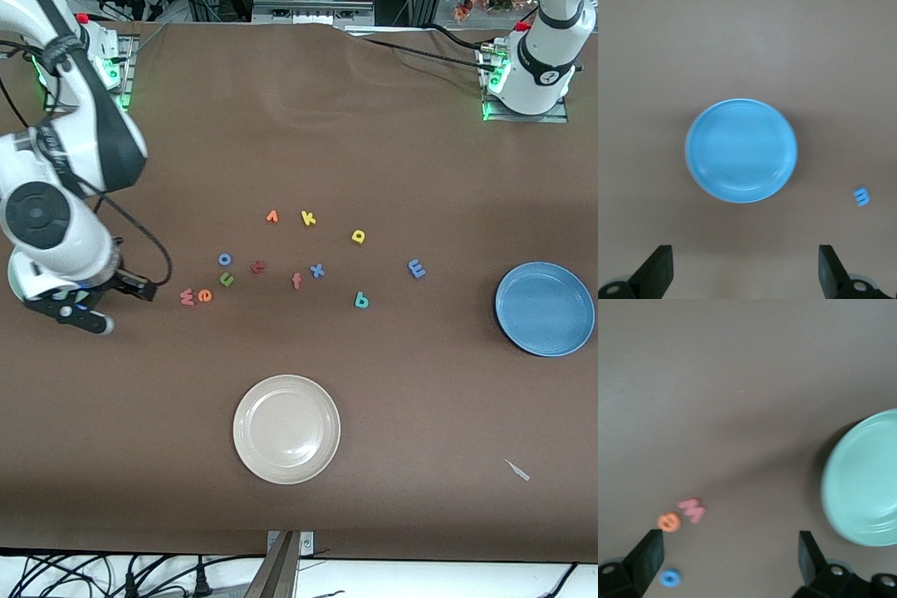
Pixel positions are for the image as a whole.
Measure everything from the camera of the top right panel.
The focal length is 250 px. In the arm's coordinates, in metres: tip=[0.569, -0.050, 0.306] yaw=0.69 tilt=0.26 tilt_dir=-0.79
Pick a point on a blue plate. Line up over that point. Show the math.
Blue plate: at (741, 150)
Where the gripper would land: (751, 132)
Gap right in the picture ≈ -0.019 m
Gap up in the picture ≈ -0.035 m
Picture right, in the arm's axes = (cos(yaw), sin(yaw)) = (cos(0.69), sin(0.69)) = (0.771, 0.637)
Picture up, in the arm's axes = (-sin(yaw), cos(yaw)) = (-0.637, 0.771)
Move = gap right × picture right + gap up × picture up = -0.019 × (0.771, 0.637) + (-0.035) × (-0.637, 0.771) = (0.008, -0.039) m
Goal = tip + move = (0.569, -0.050) + (0.008, -0.039) = (0.577, -0.089) m
Length of the move = √(0.008² + (-0.039)²) = 0.040 m
Lined up before moving (within 0.02 m)? 0.040 ≥ 0.02, so no
